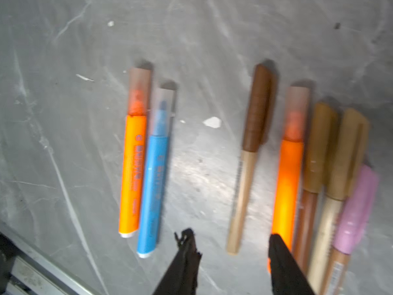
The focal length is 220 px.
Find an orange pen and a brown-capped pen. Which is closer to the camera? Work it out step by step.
Orange pen: pixel (132, 175), depth ~ 18.0 cm
Brown-capped pen: pixel (249, 150), depth ~ 16.0 cm
Compare the depths: 16.0 < 18.0
Answer: brown-capped pen
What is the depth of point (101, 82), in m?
0.19
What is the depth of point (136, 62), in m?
0.18
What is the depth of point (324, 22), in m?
0.15
